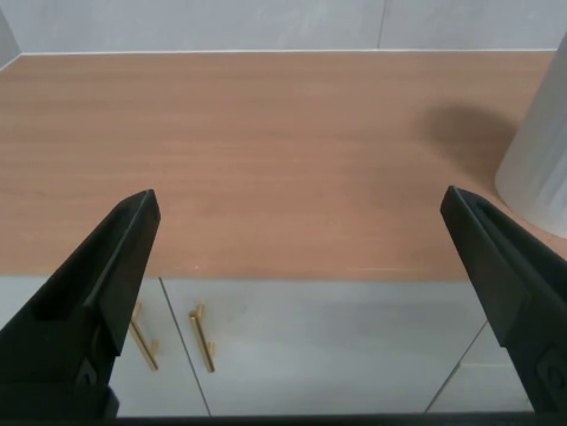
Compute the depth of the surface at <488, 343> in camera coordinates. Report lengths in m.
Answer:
0.489 meters
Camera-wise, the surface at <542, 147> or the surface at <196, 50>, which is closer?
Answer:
the surface at <542, 147>
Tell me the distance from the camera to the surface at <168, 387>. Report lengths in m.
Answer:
0.590 meters
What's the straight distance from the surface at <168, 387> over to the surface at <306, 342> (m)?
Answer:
0.266 meters
